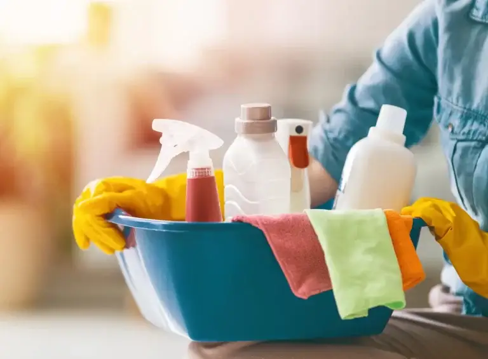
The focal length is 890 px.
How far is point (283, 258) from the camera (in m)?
1.068
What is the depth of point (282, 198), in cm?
124.2
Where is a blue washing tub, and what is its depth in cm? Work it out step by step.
Pixel: (228, 285)
Edges: (119, 255), (383, 328)
Size in the image = sqrt((383 - 119)^2 + (328 - 255)^2) = 274 px
Real size ≈ 34.8 cm
Distance = focal length * real size / size in the image = 890 * 34.8 / 274 = 113.0 cm
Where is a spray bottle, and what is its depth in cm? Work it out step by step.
Pixel: (195, 168)
Edges: (173, 120), (211, 220)
Size in the image = sqrt((211 - 173)^2 + (220 - 120)^2) = 107 px
Real size ≈ 14.9 cm
Distance = focal length * real size / size in the image = 890 * 14.9 / 107 = 123.9 cm
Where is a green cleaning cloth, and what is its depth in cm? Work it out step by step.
Pixel: (359, 260)
Edges: (338, 210), (377, 305)
Size in the image = sqrt((377 - 338)^2 + (305 - 210)^2) = 103 px
Real size ≈ 12.4 cm
Distance = focal length * real size / size in the image = 890 * 12.4 / 103 = 107.1 cm
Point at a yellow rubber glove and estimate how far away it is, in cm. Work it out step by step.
Pixel: (131, 203)
Edges: (72, 224), (222, 177)
Size in the image = sqrt((222 - 72)^2 + (224 - 177)^2) = 157 px
Real size ≈ 22.4 cm
Distance = focal length * real size / size in the image = 890 * 22.4 / 157 = 127.0 cm
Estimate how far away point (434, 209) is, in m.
1.137
